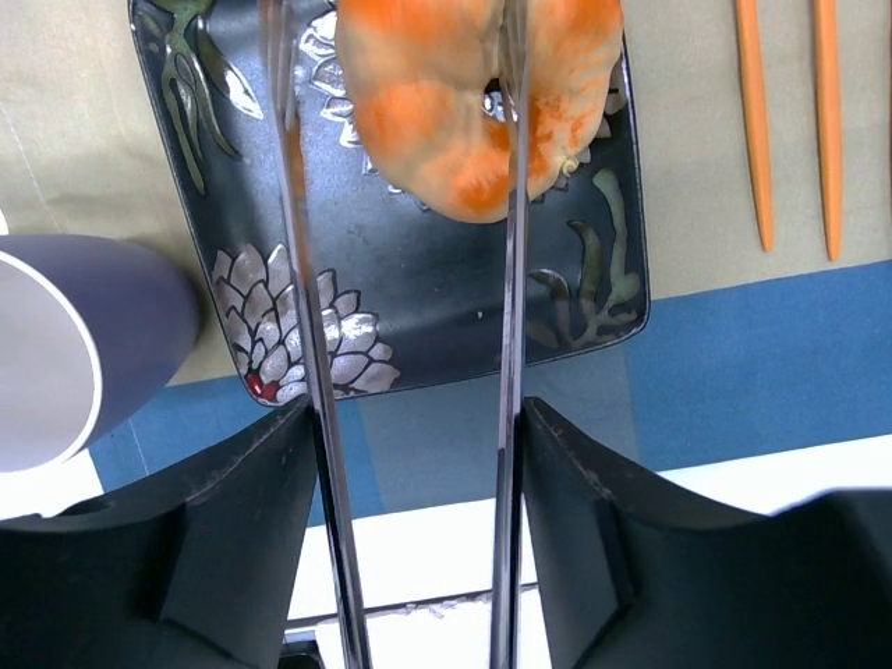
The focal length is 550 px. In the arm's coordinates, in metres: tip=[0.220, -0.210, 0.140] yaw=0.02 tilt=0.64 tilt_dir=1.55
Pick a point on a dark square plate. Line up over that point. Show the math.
Dark square plate: at (413, 278)
Spot straight below the gripper: (422, 321)
Offset right in the picture ~ -0.005 m
Offset up in the picture ~ 0.021 m
Picture right, in the arm's axes = (cos(yaw), sin(yaw)) = (cos(0.02), sin(0.02)) = (1.000, 0.020)
Picture up, in the arm's axes = (-sin(yaw), cos(yaw)) = (-0.020, 1.000)
Move = offset right * picture right + offset up * picture up = -0.005 * (1.000, 0.020) + 0.021 * (-0.020, 1.000) = (-0.005, 0.021) m
New position = tip + move = (0.220, -0.210) + (-0.005, 0.021) = (0.215, -0.189) m
Distance to move = sqrt((-0.005)**2 + 0.021**2) = 0.022 m
Already lined up (within 0.02 m)? 0.022 >= 0.02, so no
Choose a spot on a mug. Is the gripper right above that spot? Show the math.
Mug: at (101, 317)
Spot straight below the gripper: (422, 321)
Offset right in the picture ~ -0.108 m
Offset up in the picture ~ 0.018 m
Picture right, in the arm's axes = (cos(yaw), sin(yaw)) = (cos(0.02), sin(0.02)) = (1.000, 0.020)
Picture up, in the arm's axes = (-sin(yaw), cos(yaw)) = (-0.020, 1.000)
Move = offset right * picture right + offset up * picture up = -0.108 * (1.000, 0.020) + 0.018 * (-0.020, 1.000) = (-0.108, 0.016) m
New position = tip + move = (0.220, -0.210) + (-0.108, 0.016) = (0.112, -0.194) m
Distance to move = sqrt((-0.108)**2 + 0.016**2) = 0.109 m
Lined up (within 0.02 m)? 0.109 >= 0.02, so no
